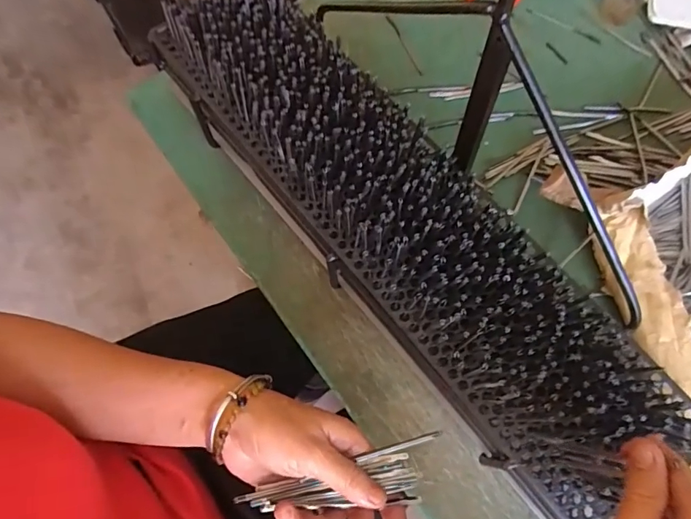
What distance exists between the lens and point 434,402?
42.5cm

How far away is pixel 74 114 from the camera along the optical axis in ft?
4.573

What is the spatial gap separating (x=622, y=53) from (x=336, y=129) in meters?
0.432

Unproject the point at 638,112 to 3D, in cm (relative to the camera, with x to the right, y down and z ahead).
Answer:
(35.0, -17.5, 54.1)

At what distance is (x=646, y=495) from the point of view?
21.2 cm

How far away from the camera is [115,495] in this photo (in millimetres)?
289

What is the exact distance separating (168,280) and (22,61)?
2.826 ft

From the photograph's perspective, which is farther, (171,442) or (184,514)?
(184,514)

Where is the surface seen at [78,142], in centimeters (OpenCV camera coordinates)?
(-76.4, -32.8, 141.4)

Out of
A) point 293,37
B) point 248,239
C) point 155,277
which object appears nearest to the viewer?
point 293,37

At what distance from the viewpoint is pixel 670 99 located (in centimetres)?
55.6

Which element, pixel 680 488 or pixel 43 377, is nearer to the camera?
pixel 680 488

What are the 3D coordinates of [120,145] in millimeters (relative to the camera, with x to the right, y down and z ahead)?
(-620, -309, 1357)

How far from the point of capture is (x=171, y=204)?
127.9 centimetres

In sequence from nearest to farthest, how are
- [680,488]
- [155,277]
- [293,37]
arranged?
1. [680,488]
2. [293,37]
3. [155,277]

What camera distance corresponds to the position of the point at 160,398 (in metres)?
0.307

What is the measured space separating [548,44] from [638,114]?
14.8cm

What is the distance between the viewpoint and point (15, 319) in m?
0.339

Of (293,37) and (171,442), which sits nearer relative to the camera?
(171,442)

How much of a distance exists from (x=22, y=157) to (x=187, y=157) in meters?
1.080

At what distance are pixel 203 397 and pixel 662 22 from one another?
2.224 ft

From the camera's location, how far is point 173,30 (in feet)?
1.571

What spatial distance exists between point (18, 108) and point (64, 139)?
0.476 feet
